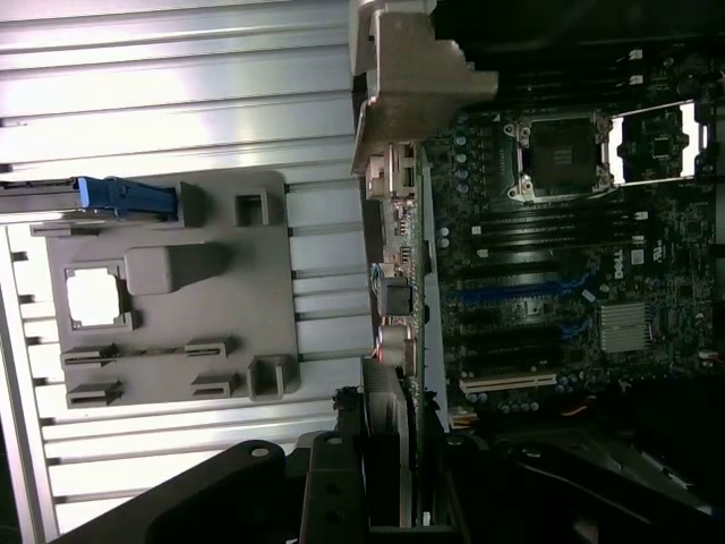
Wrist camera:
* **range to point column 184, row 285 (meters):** 0.298
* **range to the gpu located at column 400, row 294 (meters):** 0.136
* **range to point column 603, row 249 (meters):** 0.404
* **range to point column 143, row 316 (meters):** 0.410
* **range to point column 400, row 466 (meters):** 0.117
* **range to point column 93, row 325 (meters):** 0.398
